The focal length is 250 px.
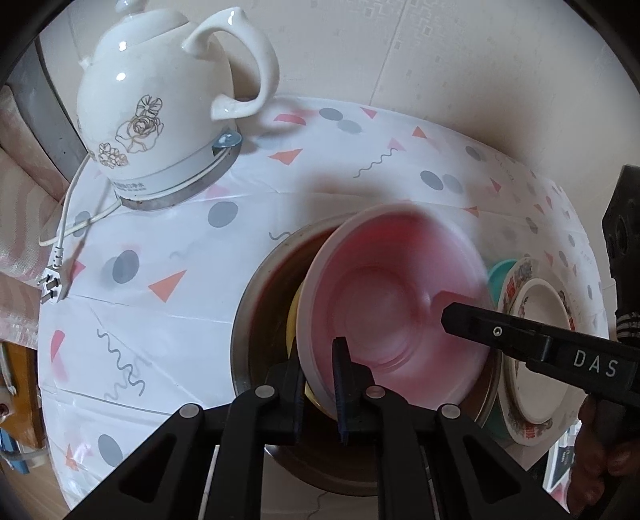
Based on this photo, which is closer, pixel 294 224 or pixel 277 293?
pixel 277 293

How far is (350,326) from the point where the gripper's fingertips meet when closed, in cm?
3.2

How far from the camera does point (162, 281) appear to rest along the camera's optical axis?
0.16 m

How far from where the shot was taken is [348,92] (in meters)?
0.24

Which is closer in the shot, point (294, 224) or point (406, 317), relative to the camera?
point (406, 317)

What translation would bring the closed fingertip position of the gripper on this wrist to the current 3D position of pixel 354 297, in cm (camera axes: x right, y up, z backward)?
(2.4, 2.5, -2.6)

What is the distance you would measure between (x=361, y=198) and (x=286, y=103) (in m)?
0.16

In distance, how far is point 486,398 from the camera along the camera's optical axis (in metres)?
0.12

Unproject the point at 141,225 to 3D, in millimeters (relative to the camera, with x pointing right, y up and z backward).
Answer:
(-152, 48, -169)

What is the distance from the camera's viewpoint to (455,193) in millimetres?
228

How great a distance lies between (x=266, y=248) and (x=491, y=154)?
379 millimetres

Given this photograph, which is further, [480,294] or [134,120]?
[480,294]

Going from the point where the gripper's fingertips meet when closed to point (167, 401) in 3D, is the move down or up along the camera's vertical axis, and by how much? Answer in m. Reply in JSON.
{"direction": "down", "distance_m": 0.048}

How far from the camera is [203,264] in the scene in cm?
16.5

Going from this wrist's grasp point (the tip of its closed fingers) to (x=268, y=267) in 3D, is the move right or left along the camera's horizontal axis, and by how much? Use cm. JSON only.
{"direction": "left", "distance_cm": 2.5}

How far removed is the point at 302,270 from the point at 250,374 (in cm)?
6.3

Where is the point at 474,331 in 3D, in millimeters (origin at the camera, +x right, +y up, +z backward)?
(86, -28, -114)

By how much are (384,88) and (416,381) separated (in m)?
0.33

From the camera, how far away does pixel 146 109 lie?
0.317 feet

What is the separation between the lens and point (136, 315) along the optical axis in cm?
14.7

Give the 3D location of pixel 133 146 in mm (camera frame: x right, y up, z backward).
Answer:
(-123, 91, -112)

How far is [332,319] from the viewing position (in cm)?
15.0

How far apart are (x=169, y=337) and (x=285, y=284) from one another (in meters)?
0.09

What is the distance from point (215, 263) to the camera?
167 mm

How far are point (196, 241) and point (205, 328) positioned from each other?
0.07m
